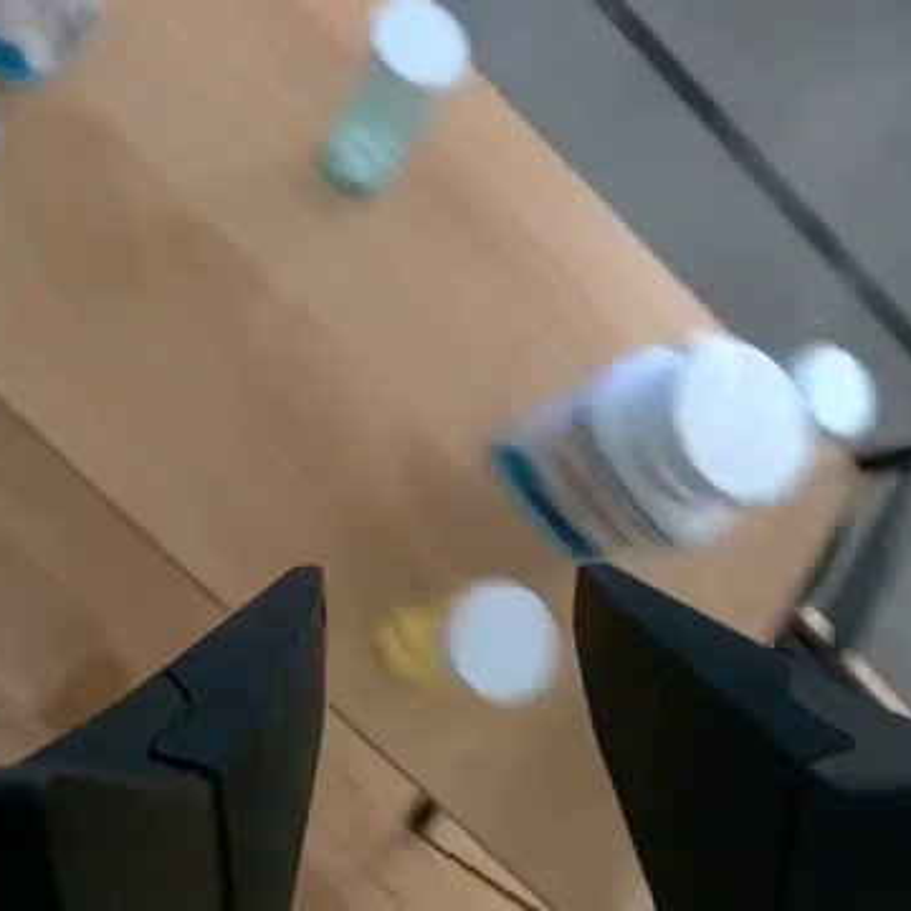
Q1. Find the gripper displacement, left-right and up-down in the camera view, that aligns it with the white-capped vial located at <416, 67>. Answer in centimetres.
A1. Left 0.3 centimetres, then up 7.5 centimetres.

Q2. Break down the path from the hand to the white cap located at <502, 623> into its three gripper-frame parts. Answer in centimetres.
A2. Right 1.6 centimetres, then down 4.4 centimetres, then forward 6.3 centimetres.

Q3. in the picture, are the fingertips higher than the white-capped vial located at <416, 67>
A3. No.

